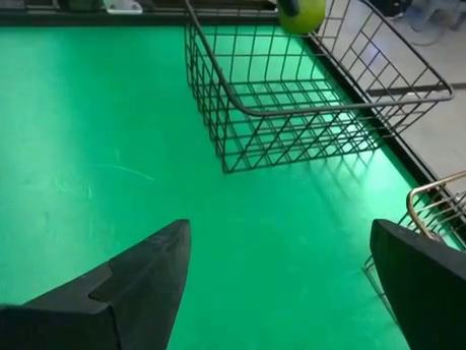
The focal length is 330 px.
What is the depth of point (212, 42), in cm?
52.4
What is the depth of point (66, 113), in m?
0.370
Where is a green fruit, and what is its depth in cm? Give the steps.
Location: (298, 24)
Edge pixels: (279, 17), (324, 17)
Apparent size = 324 - 279 = 45 px
Real size ≈ 4.1 cm
Distance from the camera = focal length * real size / apparent size = 330 * 4.1 / 45 = 30.1 cm
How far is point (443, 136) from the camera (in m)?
2.077
